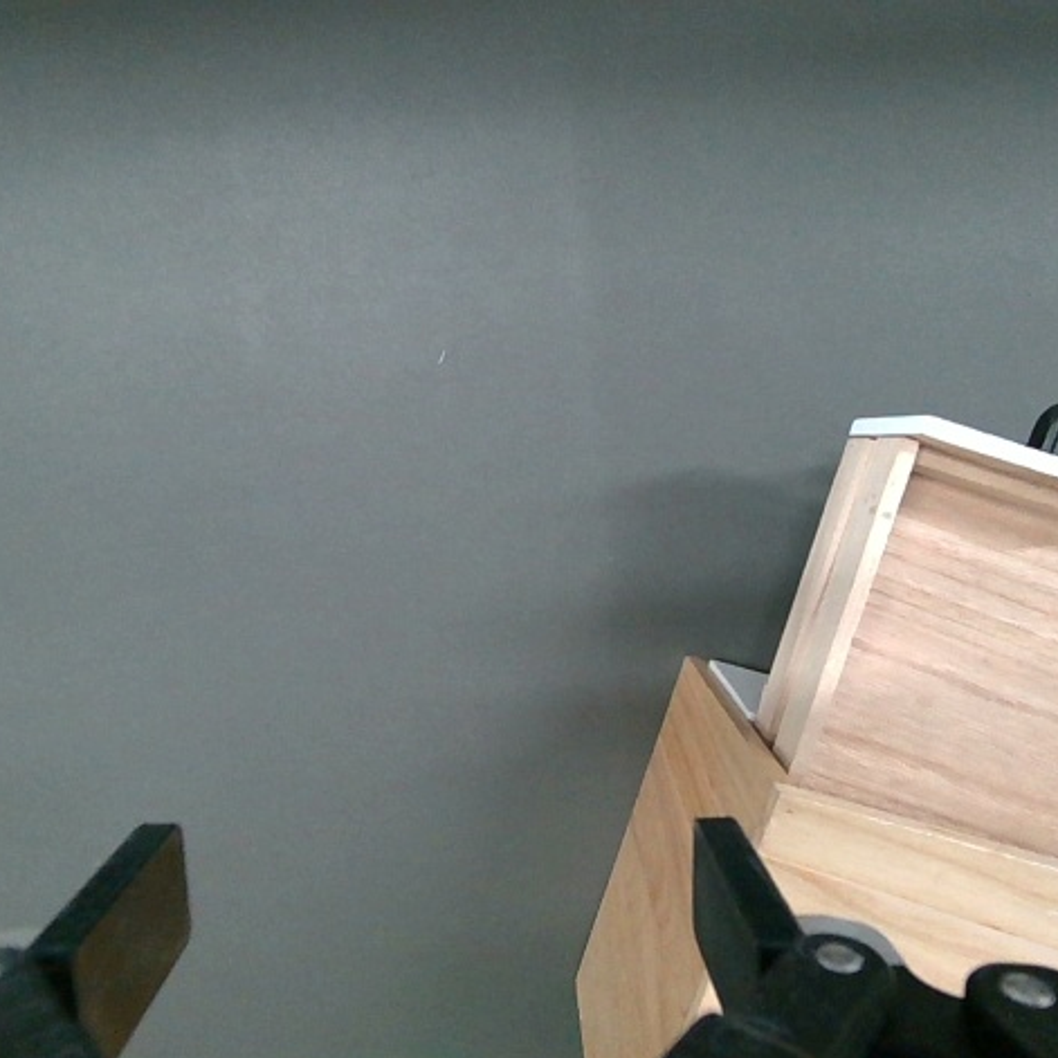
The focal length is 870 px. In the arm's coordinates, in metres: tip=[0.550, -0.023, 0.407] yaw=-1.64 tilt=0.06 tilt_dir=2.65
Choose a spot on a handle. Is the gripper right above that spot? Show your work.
Handle: pixel (1054, 421)
Spot straight below the gripper: (499, 552)
Error right in the picture ≈ 0.271 m
Error up in the picture ≈ 0.080 m
Picture right, in the arm's axes = (cos(yaw), sin(yaw)) = (cos(-1.64), sin(-1.64)) = (-0.069, -0.998)
Picture up, in the arm's axes = (-sin(yaw), cos(yaw)) = (0.998, -0.069)
Move = error right × picture right + error up × picture up = 0.271 × (-0.069, -0.998) + 0.080 × (0.998, -0.069) = (0.061, -0.276) m
New position = tip + move = (0.550, -0.023) + (0.061, -0.276) = (0.611, -0.299) m
Length of the move = √(0.061² + (-0.276)²) = 0.283 m
Lined up (within 0.02 m)? 0.283 ≥ 0.02, so no
